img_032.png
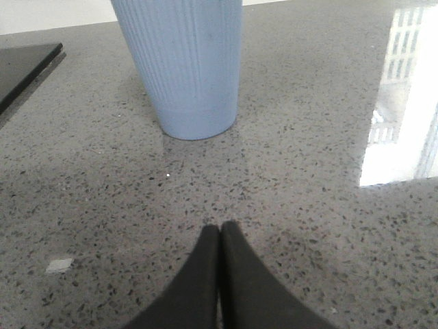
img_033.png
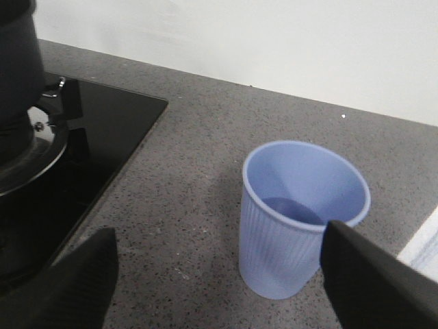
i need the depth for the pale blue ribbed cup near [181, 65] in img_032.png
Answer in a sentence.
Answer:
It's 189 mm away.
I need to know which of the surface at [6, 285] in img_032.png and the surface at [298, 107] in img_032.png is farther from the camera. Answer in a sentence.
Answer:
The surface at [298, 107] in img_032.png is the more distant one.
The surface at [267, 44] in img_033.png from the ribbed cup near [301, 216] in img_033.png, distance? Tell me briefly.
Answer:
Looks like 320 mm.
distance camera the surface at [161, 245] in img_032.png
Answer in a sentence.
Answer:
I'd say 159 mm.
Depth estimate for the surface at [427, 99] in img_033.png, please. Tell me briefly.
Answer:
Maybe 505 mm.
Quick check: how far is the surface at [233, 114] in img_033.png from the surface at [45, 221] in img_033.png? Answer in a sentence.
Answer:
It's about 266 mm.
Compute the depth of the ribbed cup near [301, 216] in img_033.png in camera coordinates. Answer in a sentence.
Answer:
It's roughly 267 mm from the lens.
